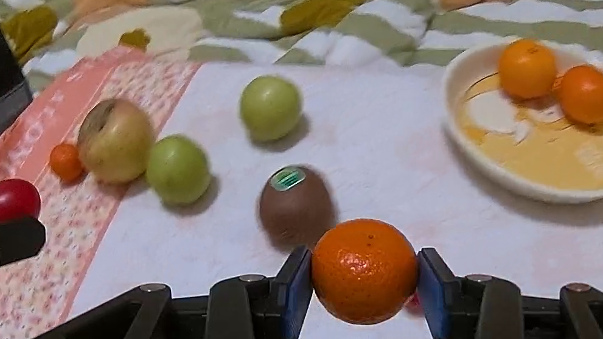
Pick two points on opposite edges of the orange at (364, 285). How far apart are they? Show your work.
Physical size ≈ 3.2 cm
Opposite edges: (364, 219), (364, 324)
Size in pixels = 324 - 219 = 105 px
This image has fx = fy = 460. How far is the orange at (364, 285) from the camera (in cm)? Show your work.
Distance = focal length * physical size / size in pixels = 460 * 3.2 / 105 = 14.0 cm
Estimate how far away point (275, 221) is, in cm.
29.5
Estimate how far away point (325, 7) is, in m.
0.851
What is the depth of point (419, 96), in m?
0.425
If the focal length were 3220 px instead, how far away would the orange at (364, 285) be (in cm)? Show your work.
Distance = focal length * physical size / size in pixels = 3220 * 3.2 / 105 = 98.1 cm
